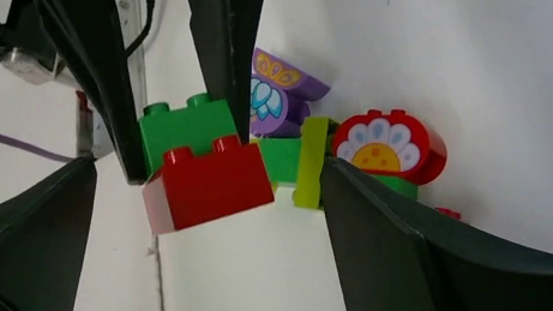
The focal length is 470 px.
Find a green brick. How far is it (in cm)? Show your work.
Pixel: (193, 125)
Opposite edges: (142, 142), (228, 110)
Size in the image = √((228 − 142)² + (142 − 110)²) = 92 px
Actual size ≈ 3.1 cm
Distance = focal length × actual size / size in the image = 470 × 3.1 / 92 = 15.8 cm
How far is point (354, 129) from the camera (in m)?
0.307
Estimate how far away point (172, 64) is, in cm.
51.6
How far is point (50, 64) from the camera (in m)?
0.494
